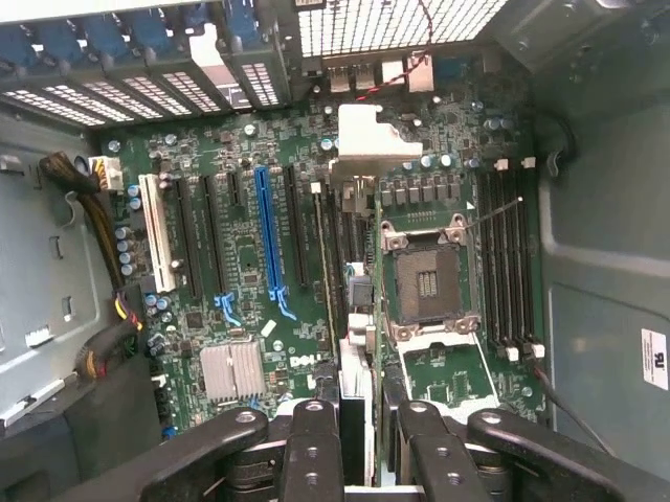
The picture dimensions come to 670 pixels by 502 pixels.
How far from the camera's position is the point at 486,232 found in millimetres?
317

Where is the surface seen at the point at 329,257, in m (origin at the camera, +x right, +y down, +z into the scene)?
(-0.003, 0.001, 0.311)

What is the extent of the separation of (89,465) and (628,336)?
0.31 m

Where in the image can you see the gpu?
(355,275)

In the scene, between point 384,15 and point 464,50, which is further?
point 464,50

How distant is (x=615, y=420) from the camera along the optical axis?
258 millimetres

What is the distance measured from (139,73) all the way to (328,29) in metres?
0.10

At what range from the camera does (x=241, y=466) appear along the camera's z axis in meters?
0.10

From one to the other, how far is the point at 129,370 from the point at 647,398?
0.32 meters

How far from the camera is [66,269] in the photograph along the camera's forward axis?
25.7cm

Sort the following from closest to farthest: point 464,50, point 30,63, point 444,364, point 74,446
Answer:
point 30,63 < point 74,446 < point 464,50 < point 444,364

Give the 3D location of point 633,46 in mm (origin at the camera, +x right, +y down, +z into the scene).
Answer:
(151, -106, 205)

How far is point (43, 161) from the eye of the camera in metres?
0.24

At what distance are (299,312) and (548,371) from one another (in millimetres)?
204

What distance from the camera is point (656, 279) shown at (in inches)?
8.46

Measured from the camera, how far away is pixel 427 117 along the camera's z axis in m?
0.31

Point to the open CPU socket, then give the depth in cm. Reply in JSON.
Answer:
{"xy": [429, 281], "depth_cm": 31.8}

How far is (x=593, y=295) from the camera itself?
0.27 m

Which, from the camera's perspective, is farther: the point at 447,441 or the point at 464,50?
the point at 464,50
